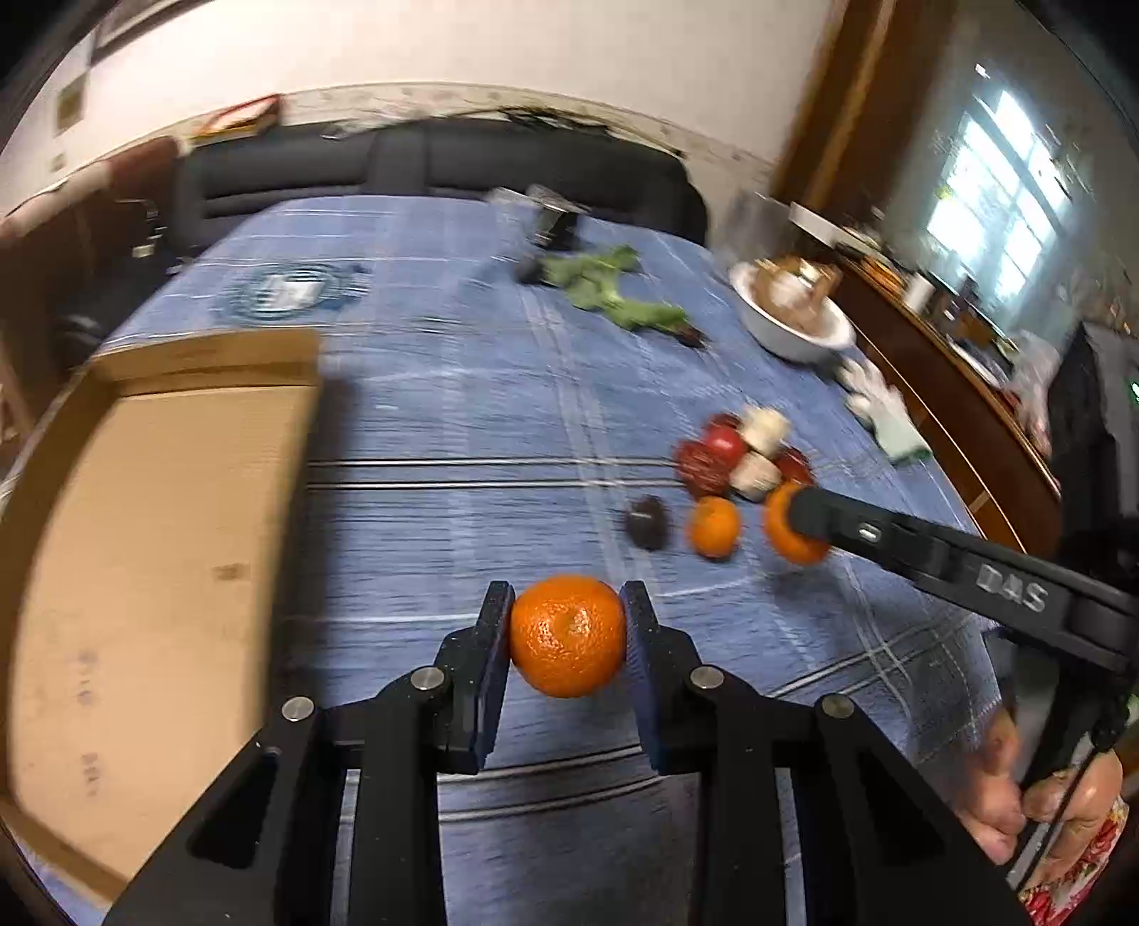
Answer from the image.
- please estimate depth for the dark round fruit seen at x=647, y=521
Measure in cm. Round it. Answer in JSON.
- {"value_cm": 21}
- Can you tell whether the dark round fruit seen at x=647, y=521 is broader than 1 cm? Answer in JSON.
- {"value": true}
